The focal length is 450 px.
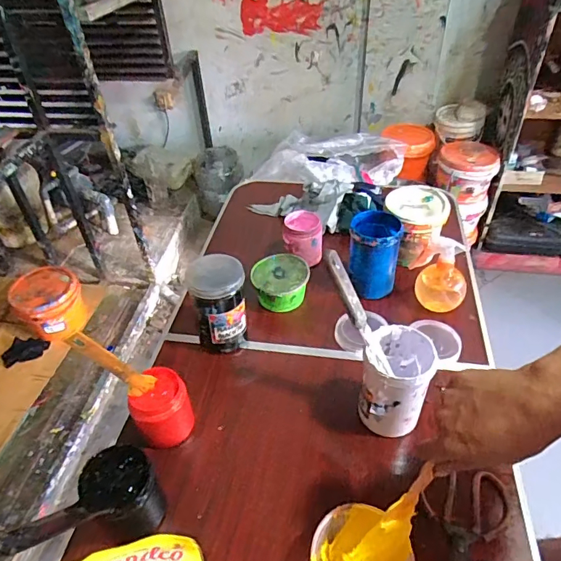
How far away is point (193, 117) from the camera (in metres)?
2.18

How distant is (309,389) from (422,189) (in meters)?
0.49

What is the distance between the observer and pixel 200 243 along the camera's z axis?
2.33m

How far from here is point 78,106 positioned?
1.34 m

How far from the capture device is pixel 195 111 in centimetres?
215.6

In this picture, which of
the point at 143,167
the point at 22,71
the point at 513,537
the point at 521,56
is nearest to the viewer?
the point at 513,537

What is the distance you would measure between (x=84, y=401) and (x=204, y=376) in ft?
2.75

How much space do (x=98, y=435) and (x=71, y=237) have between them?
3.090ft

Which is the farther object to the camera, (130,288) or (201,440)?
(130,288)

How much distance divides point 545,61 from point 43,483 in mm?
2022

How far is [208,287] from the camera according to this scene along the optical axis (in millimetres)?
715

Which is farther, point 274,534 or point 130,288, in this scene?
point 130,288

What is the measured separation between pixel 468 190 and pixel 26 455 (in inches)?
68.49

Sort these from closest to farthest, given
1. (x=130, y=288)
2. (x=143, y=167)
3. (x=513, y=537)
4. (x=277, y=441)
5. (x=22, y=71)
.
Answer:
(x=513, y=537) < (x=277, y=441) < (x=22, y=71) < (x=130, y=288) < (x=143, y=167)

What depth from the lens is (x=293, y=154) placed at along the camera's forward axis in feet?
5.14

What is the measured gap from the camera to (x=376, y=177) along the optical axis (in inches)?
63.67

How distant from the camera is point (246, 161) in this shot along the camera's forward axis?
2.06 m

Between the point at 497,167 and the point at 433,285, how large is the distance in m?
1.05

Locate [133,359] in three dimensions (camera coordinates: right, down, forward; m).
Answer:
(-0.539, 0.288, 1.636)

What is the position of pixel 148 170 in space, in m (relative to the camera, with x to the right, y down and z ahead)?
(-0.602, -0.503, 2.041)

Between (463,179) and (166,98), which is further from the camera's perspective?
(166,98)

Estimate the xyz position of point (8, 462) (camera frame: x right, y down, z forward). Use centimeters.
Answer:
(-78.3, 52.5, 128.8)

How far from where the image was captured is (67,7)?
114.2 centimetres
